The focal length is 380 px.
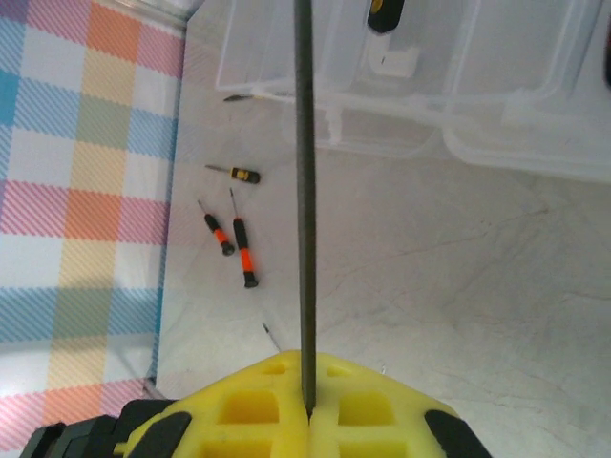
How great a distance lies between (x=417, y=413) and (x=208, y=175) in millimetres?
551

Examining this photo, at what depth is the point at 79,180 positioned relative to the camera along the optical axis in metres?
0.66

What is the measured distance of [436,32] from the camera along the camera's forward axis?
274 millimetres

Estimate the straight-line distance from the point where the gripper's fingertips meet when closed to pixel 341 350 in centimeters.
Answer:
24.0

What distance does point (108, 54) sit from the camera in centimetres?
69.5

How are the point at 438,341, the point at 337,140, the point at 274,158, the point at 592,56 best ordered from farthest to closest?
the point at 274,158, the point at 337,140, the point at 438,341, the point at 592,56

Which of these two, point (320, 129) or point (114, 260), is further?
point (114, 260)

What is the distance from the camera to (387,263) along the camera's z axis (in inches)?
11.46

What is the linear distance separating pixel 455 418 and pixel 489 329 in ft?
0.62

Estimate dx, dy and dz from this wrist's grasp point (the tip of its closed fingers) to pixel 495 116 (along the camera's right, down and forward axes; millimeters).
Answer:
(75, -79, 53)

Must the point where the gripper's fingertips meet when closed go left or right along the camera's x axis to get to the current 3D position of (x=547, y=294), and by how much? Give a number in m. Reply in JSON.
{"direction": "right", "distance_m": 0.133}

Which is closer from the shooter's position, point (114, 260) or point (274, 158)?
point (274, 158)

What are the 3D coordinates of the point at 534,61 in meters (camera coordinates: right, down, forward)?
(0.136, -0.099, 0.217)

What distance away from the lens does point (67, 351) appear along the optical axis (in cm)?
64.9

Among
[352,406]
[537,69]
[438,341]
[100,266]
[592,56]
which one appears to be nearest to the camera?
[352,406]

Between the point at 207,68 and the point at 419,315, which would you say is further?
the point at 207,68

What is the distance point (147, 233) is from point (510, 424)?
680 millimetres

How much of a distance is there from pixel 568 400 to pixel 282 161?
32.3cm

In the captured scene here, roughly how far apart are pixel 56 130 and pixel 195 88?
24.9 centimetres

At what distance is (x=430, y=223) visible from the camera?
26.5 cm

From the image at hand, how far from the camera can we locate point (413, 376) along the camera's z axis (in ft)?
0.86

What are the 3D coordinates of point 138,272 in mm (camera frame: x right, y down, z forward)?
(-314, 82, 724)

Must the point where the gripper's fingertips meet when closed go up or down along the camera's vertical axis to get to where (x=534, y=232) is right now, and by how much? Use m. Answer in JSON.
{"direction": "up", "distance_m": 0.034}

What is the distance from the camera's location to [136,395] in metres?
0.72

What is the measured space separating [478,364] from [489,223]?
8.7cm

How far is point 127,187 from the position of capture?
2.338 ft

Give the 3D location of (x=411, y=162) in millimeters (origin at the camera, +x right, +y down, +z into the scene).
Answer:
(84, -51, 282)
